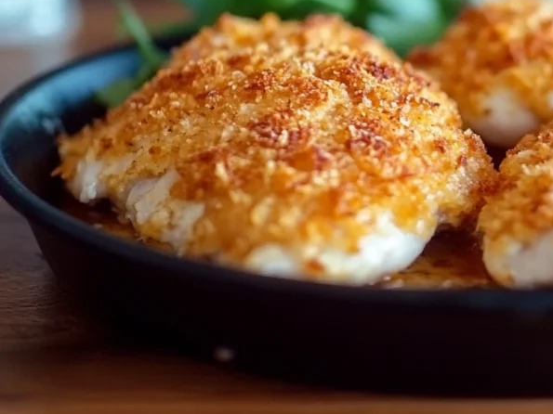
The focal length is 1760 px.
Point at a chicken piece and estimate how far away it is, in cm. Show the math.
Pixel: (285, 162)
Opposite edges: (61, 154), (491, 170)
Size in the image = sqrt((491 - 61)^2 + (170 - 154)^2) = 430 px
Physical size ≈ 10.3 cm
Depth = focal length * physical size / size in the image = 1760 * 10.3 / 430 = 42.2 cm
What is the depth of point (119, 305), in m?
0.396
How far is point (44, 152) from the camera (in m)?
0.469
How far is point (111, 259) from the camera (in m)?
0.387
